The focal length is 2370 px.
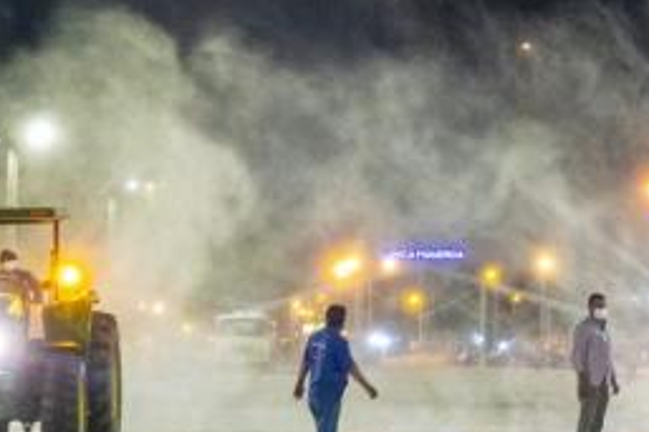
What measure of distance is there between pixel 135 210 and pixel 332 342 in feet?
156

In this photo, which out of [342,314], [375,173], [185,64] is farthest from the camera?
[375,173]

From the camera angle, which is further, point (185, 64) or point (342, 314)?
point (185, 64)

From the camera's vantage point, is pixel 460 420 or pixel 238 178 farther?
pixel 238 178

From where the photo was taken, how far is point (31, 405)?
29.5 m

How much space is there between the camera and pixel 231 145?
218ft

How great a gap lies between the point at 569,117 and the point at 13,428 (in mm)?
33374

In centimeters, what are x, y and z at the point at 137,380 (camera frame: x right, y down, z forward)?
(-587, 516, 7498)

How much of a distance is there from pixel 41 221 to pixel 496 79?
1472 inches

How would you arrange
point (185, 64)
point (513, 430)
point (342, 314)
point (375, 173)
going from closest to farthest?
point (342, 314) < point (513, 430) < point (185, 64) < point (375, 173)

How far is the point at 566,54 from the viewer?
66.9 m

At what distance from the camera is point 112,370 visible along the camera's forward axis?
31.3 meters

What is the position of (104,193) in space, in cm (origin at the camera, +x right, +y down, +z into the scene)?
(-646, -67, 7021)

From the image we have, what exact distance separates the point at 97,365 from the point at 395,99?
133 feet

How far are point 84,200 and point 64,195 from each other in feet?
6.12

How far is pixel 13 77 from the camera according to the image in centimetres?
6435

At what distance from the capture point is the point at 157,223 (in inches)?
2794

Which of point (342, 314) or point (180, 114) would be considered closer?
point (342, 314)

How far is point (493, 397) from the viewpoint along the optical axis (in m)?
60.3

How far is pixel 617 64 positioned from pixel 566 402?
41.7 feet

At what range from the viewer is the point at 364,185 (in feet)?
254

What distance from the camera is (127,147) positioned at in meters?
66.9

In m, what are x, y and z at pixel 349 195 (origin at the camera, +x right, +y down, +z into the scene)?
(0.84, -0.67, 78.97)
